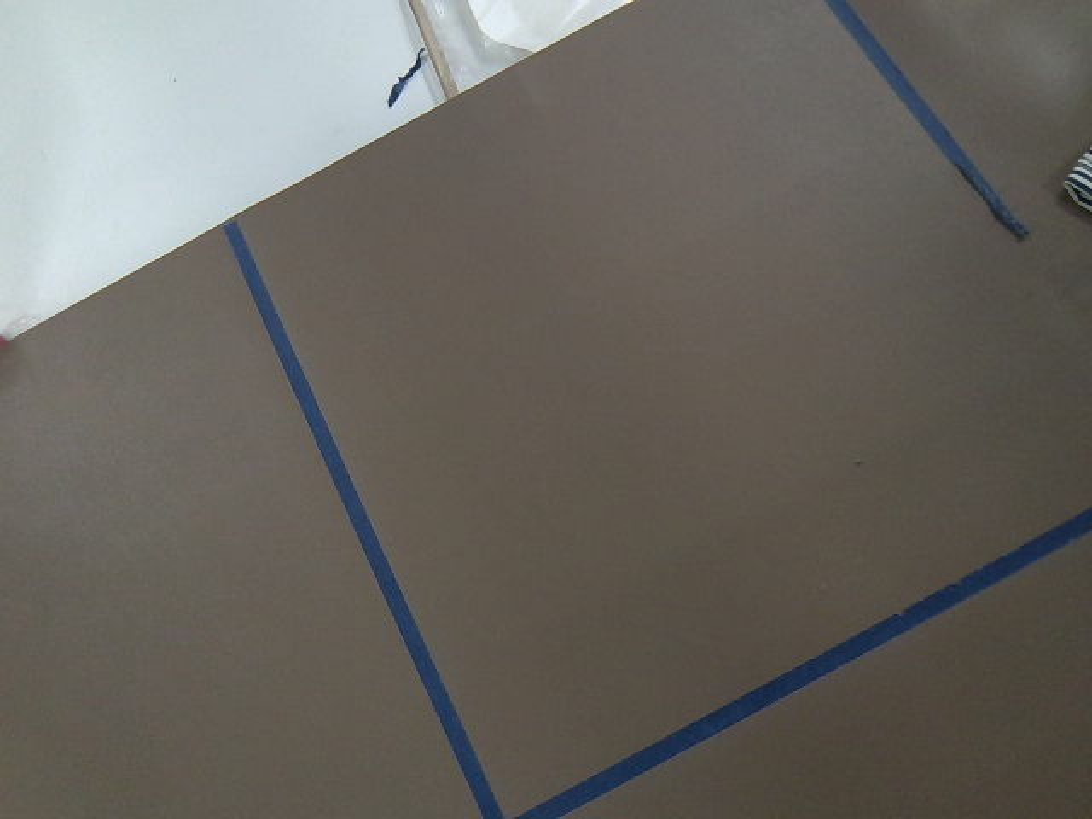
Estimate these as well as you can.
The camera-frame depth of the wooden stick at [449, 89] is 0.619 meters.
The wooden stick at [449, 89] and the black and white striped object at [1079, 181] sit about 0.432 meters from each other.
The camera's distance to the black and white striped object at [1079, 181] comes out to 0.442 meters.
